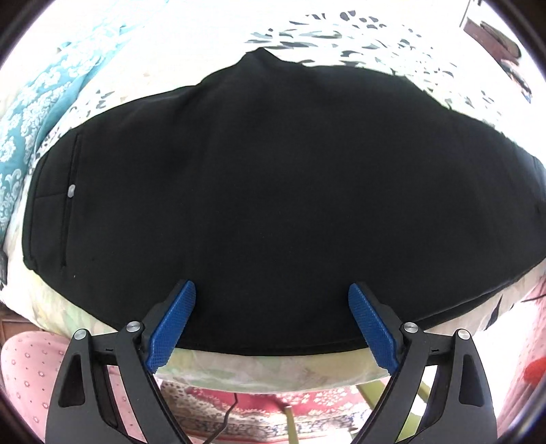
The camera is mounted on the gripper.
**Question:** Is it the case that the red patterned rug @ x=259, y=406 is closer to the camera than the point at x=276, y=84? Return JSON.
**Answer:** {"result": false}

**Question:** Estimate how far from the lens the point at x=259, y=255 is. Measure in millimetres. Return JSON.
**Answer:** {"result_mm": 120}

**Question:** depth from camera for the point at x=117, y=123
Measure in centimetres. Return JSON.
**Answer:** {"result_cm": 13.1}

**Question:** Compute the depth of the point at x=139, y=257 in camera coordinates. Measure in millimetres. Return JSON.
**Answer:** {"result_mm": 123}

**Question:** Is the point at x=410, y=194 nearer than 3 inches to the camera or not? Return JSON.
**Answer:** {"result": false}

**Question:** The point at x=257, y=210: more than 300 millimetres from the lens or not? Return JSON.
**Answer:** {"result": false}

